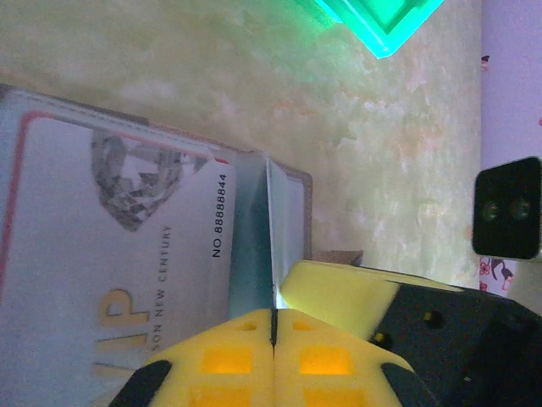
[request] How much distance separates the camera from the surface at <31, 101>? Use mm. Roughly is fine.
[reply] 78
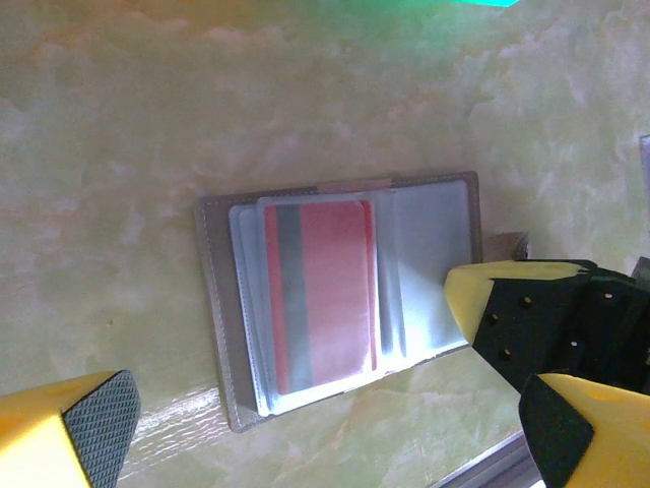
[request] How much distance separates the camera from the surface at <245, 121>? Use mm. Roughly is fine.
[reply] 179
